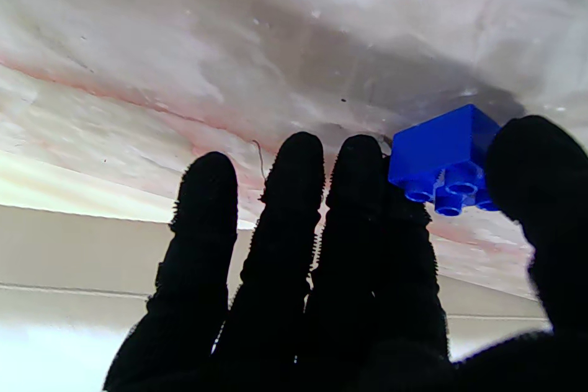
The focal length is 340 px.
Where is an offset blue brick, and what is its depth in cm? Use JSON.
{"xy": [440, 149], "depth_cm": 9.9}
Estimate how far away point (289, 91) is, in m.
0.118
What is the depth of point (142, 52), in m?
0.114
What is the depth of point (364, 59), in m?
0.095
